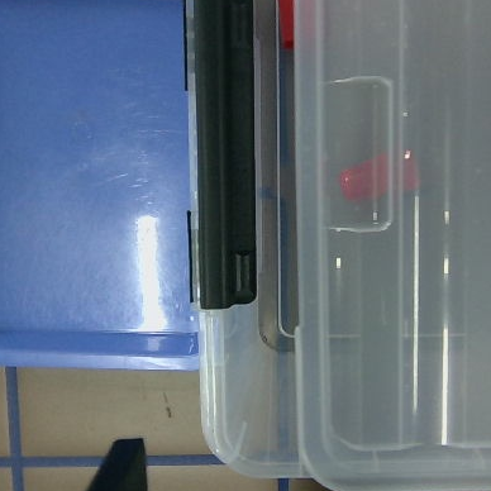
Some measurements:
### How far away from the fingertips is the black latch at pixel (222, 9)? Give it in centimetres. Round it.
24 centimetres

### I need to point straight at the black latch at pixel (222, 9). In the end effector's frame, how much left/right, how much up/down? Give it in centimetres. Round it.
left: 5 centimetres, then up: 16 centimetres

